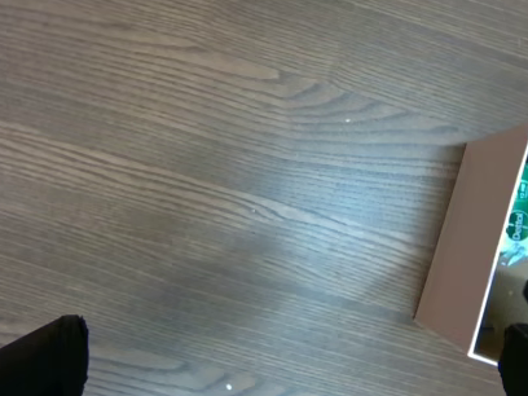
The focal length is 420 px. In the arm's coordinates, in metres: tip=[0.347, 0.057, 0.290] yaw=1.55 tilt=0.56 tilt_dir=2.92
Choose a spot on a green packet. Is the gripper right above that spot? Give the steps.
Green packet: pixel (522, 238)
Where the gripper would land: (256, 253)
Gap right in the picture ≈ 0.244 m
Gap up in the picture ≈ 0.016 m
Picture right, in the arm's axes = (cos(yaw), sin(yaw)) = (cos(1.55), sin(1.55)) = (0.021, 1.000)
Picture up, in the arm's axes = (-sin(yaw), cos(yaw)) = (-1.000, 0.021)
Move = gap right × picture right + gap up × picture up = 0.244 × (0.021, 1.000) + 0.016 × (-1.000, 0.021) = (-0.011, 0.244) m
New position = tip + move = (0.347, 0.057) + (-0.011, 0.244) = (0.336, 0.301) m
Distance to move = √((-0.011)² + 0.244²) = 0.244 m
Lined up (within 0.02 m)? 0.244 ≥ 0.02, so no
